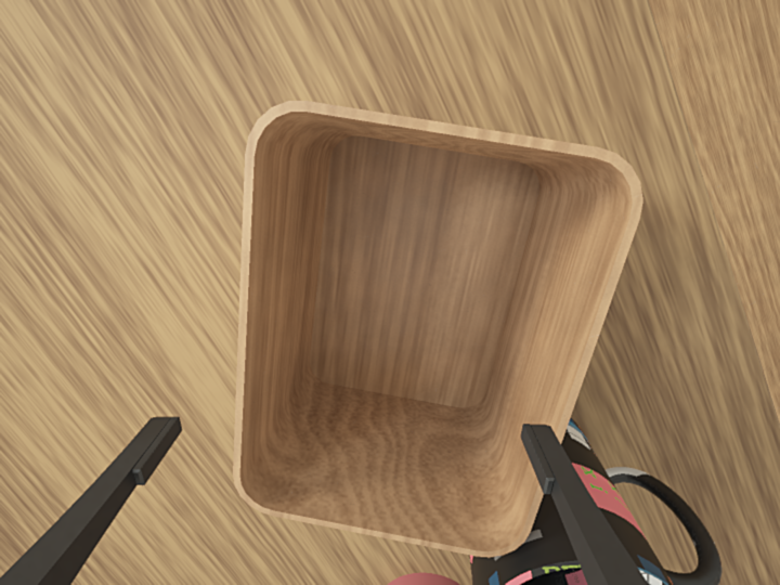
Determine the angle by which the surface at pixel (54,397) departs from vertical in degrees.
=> 90
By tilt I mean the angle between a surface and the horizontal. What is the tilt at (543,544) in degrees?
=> 90
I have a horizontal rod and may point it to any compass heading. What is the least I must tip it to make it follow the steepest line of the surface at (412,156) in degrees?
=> 0
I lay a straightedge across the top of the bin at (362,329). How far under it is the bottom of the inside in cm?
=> 11.6
